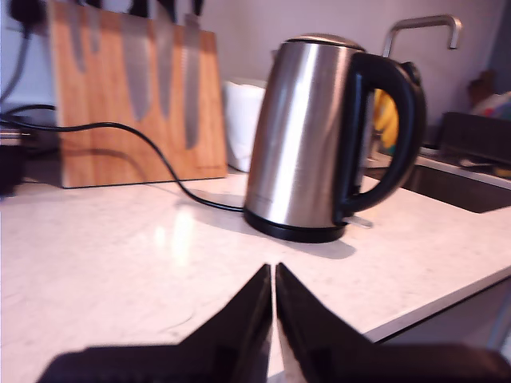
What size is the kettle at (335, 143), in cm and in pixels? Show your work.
Actual size ≈ 23.8 cm
Endpoints: (311, 242), (360, 47)
Apparent size = √((360 − 311)² + (242 − 47)²) = 201 px
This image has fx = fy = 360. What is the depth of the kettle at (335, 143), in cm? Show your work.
Distance from the camera = focal length × actual size ÷ apparent size = 360 × 23.8 ÷ 201 = 42.6 cm
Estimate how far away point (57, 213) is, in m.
0.447
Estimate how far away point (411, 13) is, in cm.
118.5
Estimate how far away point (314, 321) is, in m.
0.089
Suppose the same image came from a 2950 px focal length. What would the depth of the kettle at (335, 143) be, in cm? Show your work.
Distance from the camera = focal length × actual size ÷ apparent size = 2950 × 23.8 ÷ 201 = 349.3 cm
